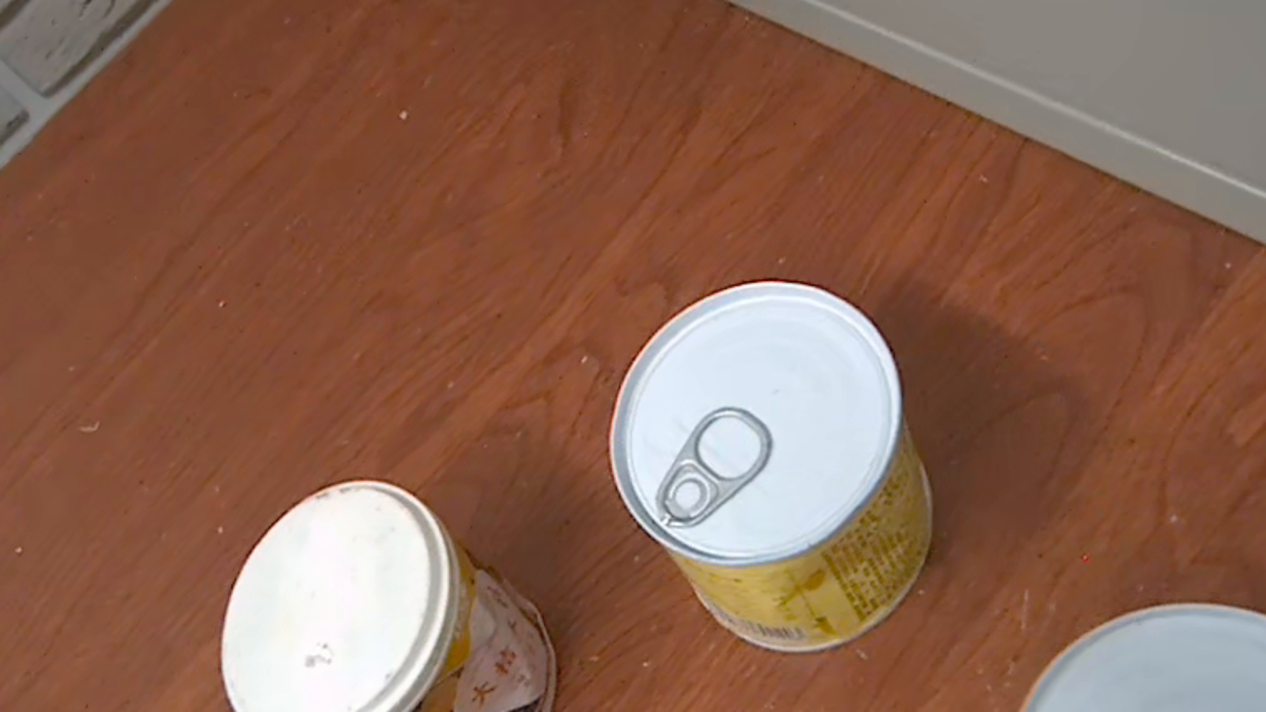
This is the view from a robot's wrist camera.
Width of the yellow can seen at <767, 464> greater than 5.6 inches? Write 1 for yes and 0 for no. 0
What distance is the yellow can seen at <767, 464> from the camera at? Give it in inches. 10.9
